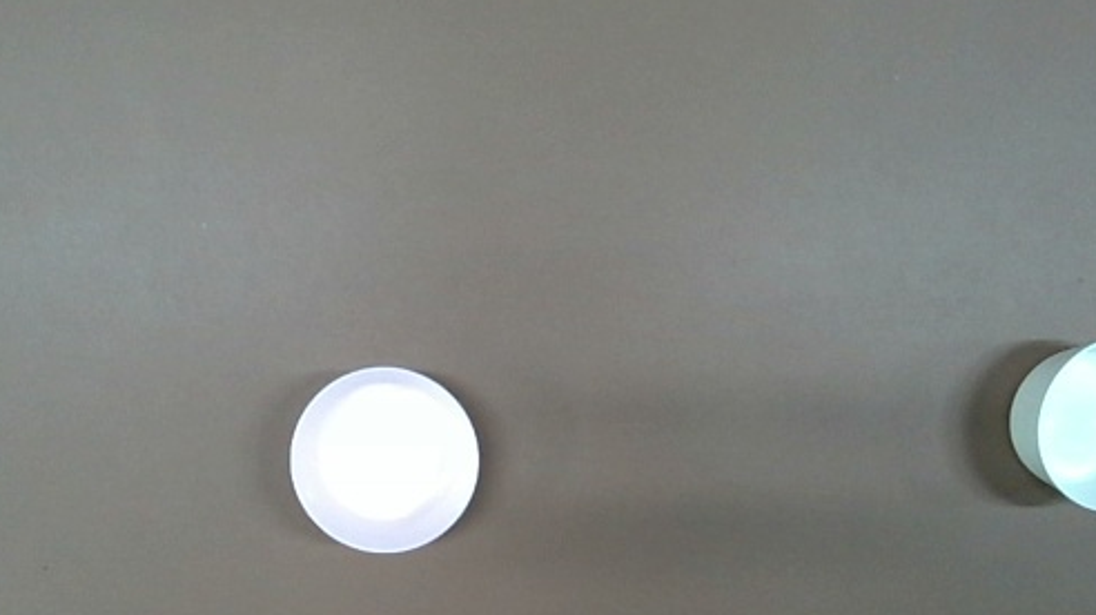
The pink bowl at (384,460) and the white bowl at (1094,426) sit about nineteen inches from each other.
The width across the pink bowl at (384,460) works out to five inches.
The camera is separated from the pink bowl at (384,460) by twenty-three inches.
